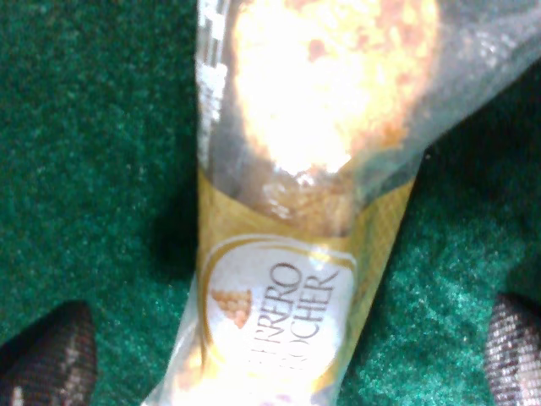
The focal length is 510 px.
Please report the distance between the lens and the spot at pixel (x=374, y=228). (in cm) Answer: Seen from the camera, the spot at pixel (x=374, y=228) lies at a depth of 9.6 cm.
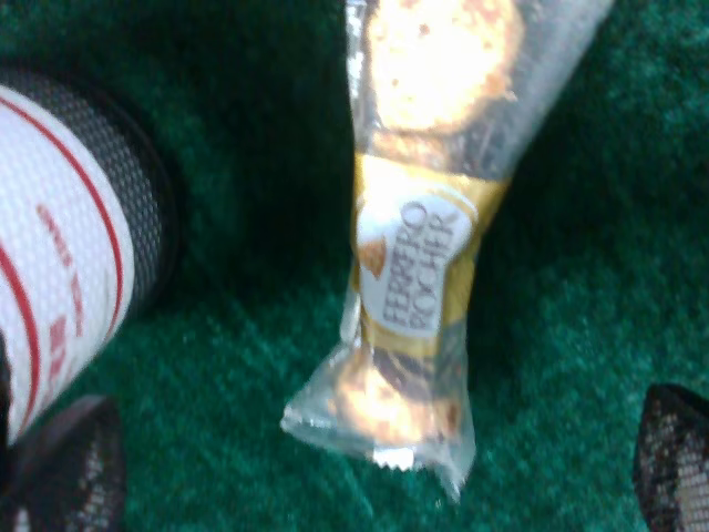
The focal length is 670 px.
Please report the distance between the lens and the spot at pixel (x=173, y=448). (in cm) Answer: Seen from the camera, the spot at pixel (x=173, y=448) lies at a depth of 21.5 cm.
